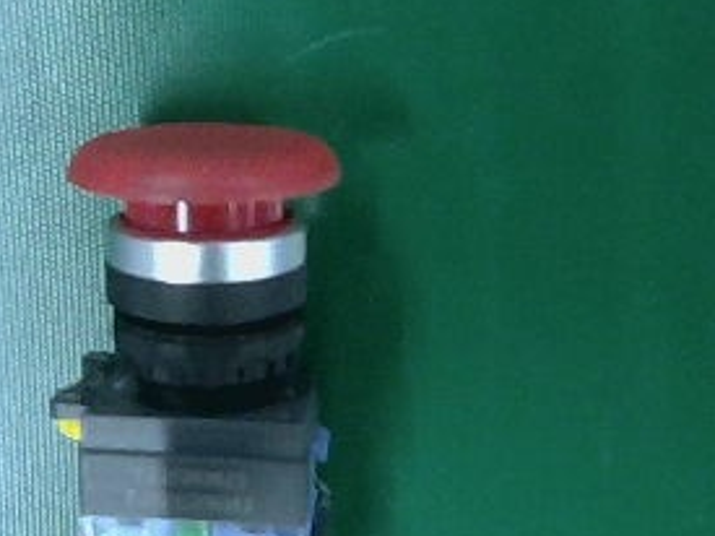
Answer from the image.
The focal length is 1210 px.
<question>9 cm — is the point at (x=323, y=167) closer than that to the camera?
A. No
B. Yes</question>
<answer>A</answer>
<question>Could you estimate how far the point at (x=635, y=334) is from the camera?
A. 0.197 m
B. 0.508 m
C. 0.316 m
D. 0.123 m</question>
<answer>A</answer>
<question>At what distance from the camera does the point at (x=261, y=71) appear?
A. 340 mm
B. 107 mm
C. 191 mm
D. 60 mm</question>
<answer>C</answer>
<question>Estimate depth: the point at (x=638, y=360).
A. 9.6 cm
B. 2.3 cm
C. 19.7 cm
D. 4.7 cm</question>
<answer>C</answer>
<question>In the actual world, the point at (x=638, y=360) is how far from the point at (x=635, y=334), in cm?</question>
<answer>0.4 cm</answer>
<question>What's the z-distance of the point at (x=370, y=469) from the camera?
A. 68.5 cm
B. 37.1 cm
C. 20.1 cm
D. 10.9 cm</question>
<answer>C</answer>
